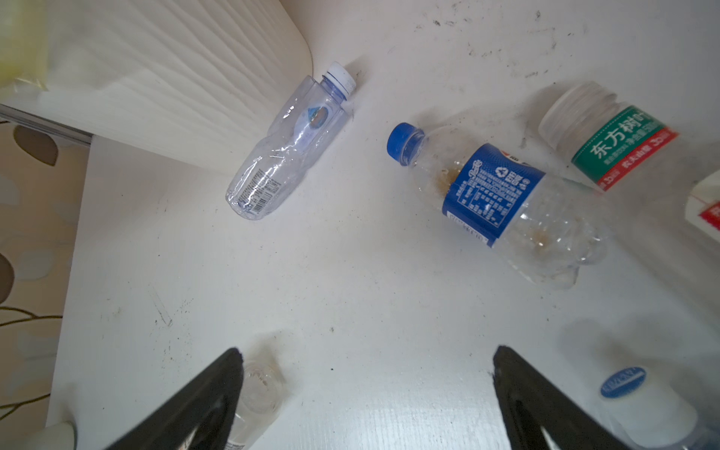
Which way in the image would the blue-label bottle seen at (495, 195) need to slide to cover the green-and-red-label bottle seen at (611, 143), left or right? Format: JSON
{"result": "right"}
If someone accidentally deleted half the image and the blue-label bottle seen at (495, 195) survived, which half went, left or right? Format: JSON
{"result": "left"}
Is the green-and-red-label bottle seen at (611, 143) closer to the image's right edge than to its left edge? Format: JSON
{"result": "yes"}
